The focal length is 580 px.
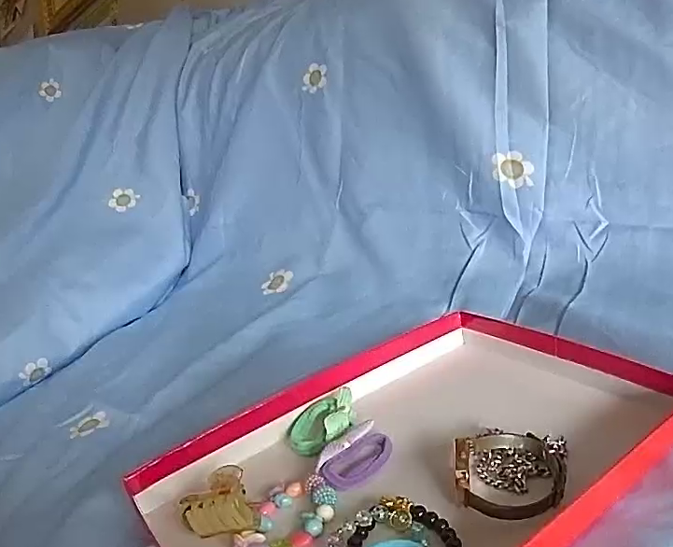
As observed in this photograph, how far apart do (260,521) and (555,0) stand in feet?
2.116

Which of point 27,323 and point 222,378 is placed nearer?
point 222,378

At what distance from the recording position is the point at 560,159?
584 mm

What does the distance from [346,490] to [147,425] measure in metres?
0.248

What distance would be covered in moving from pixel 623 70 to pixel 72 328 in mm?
754

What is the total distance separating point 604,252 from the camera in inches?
20.87

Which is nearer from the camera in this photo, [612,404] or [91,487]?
[612,404]

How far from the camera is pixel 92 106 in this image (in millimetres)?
940

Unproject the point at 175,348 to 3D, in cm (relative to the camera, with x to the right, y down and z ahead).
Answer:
(-18.7, 7.9, 64.9)

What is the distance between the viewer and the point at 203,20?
3.585 ft

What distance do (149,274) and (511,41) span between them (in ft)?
1.949

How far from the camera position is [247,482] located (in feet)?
1.079

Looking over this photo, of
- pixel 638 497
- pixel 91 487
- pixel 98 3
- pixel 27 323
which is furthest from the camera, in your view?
pixel 98 3

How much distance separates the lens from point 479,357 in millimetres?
419

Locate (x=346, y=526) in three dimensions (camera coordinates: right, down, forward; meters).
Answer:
(0.003, 0.121, 0.259)

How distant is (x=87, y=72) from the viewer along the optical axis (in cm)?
96.5

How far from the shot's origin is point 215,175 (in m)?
0.899

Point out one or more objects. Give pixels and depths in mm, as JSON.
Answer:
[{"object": "shallow red tray", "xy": [622, 460], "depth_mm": 232}]
